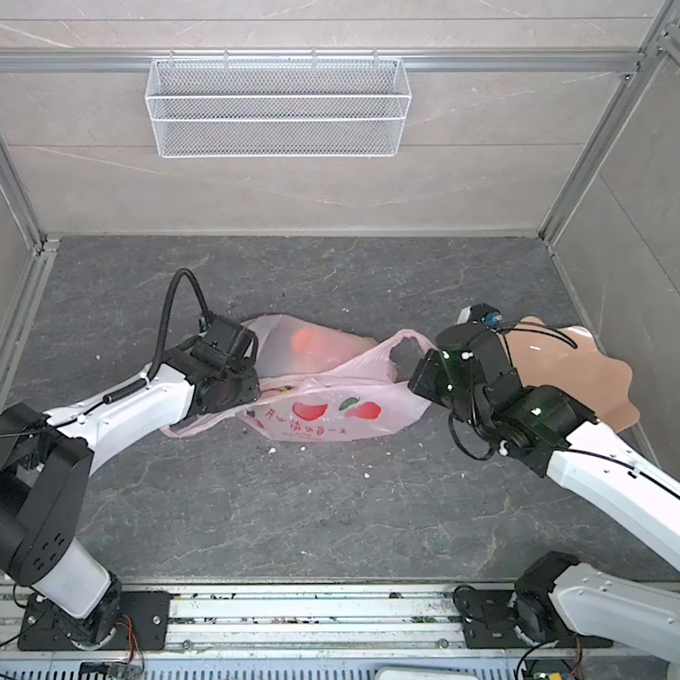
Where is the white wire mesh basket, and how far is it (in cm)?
(198, 116), 95.5 cm
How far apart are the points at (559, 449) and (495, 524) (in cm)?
39.1
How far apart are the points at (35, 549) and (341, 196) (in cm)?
92.0
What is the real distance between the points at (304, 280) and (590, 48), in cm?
66.6
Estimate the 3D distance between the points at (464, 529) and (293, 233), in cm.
69.1
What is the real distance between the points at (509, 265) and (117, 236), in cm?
88.5
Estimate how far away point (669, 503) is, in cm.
46.2
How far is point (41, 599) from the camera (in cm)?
76.2
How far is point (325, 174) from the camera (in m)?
1.15
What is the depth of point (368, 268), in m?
1.17
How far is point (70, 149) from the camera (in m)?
1.09
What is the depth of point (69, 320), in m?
1.09
